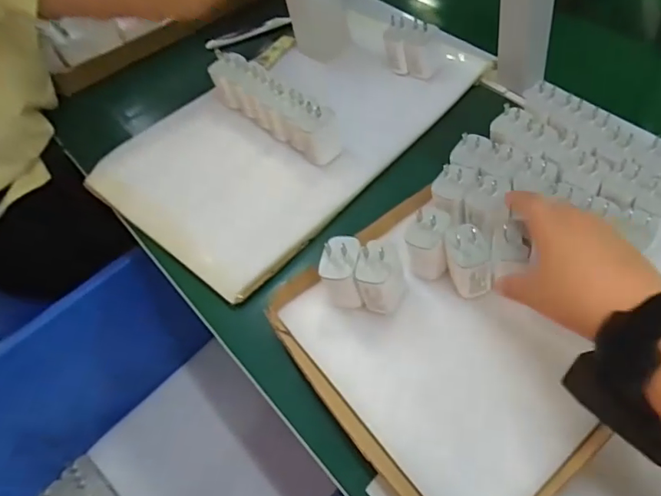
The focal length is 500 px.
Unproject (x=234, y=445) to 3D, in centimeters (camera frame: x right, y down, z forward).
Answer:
(-11.8, 26.2, 70.8)

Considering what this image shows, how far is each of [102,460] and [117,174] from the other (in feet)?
1.344

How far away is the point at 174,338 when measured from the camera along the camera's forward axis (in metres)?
0.780

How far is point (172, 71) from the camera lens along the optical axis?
0.753 metres

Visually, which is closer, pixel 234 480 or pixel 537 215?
pixel 537 215

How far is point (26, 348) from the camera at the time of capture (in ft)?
2.042

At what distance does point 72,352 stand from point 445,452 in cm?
49.8

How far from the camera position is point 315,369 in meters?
0.392

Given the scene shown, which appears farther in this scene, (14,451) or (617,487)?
(14,451)

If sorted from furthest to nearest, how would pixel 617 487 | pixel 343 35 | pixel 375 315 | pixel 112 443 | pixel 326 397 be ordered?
pixel 112 443 > pixel 343 35 > pixel 375 315 > pixel 326 397 > pixel 617 487

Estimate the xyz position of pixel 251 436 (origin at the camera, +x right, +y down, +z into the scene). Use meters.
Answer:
(-0.096, 0.249, 0.702)

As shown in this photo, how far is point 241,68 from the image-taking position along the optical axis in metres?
0.580

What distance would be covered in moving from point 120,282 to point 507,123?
506 millimetres

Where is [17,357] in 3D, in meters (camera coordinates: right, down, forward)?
(-0.323, 0.117, 0.618)

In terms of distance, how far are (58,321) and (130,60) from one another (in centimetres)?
35.9

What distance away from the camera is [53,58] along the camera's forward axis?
2.292 ft

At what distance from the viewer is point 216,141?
587 mm

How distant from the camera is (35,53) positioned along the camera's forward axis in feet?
2.122

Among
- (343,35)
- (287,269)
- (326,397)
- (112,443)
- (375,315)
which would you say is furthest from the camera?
(112,443)

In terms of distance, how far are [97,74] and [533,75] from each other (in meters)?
0.567

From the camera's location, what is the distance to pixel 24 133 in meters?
0.650

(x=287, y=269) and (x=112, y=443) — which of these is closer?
(x=287, y=269)

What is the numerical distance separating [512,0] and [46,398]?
0.689 m
